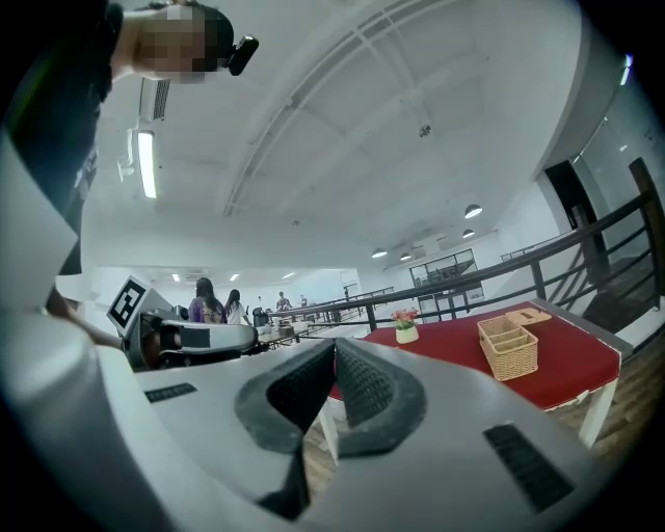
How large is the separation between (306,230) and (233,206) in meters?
2.32

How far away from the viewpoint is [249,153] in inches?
80.10

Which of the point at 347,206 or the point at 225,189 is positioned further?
the point at 347,206

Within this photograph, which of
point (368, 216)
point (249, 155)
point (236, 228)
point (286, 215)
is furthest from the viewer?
point (368, 216)

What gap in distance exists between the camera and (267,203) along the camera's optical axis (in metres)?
3.69

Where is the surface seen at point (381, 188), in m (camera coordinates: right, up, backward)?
(1.372, 2.063, -4.056)

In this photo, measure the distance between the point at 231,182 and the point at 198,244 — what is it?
1709 mm

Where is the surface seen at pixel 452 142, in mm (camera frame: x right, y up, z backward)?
(2729, 2722, -2518)

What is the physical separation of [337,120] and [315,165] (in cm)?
104.5

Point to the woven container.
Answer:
(508,348)

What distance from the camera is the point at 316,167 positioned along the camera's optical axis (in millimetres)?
2973

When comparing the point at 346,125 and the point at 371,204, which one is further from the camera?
the point at 371,204

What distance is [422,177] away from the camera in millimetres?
3677

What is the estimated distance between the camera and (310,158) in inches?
106.64

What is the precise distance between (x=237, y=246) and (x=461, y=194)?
7272 millimetres

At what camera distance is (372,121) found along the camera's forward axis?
206.4 cm

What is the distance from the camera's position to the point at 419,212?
17.536 ft

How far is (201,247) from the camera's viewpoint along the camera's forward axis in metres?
3.02
